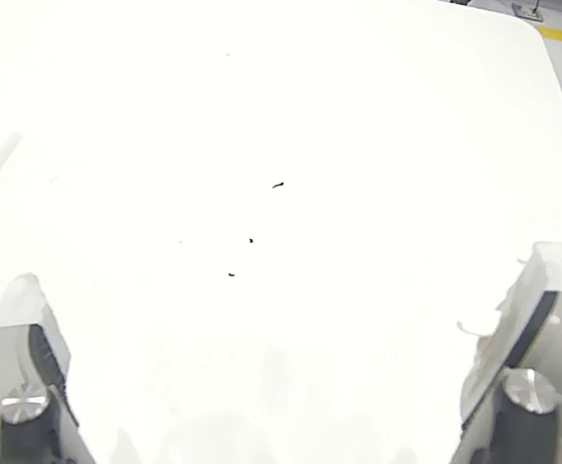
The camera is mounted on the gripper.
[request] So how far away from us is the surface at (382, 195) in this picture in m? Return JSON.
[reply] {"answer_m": 0.301}
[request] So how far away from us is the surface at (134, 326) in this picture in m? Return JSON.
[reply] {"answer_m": 0.225}
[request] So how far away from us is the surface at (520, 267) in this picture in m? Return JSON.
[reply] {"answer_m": 0.284}
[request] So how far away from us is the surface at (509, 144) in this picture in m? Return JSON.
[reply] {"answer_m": 0.351}
